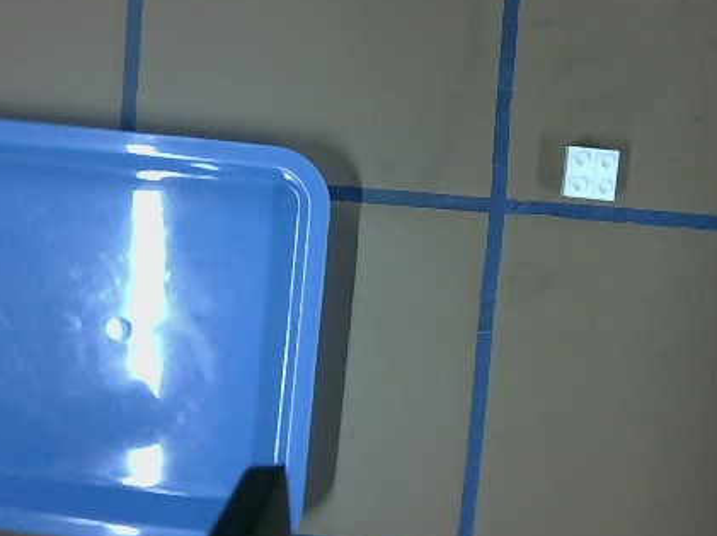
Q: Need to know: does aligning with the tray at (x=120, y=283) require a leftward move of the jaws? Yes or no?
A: yes
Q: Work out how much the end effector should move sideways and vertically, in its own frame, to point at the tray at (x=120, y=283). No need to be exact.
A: Shift 24 centimetres left and 4 centimetres down.
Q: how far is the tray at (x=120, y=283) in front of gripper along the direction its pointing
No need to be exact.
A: Close to 36 centimetres.
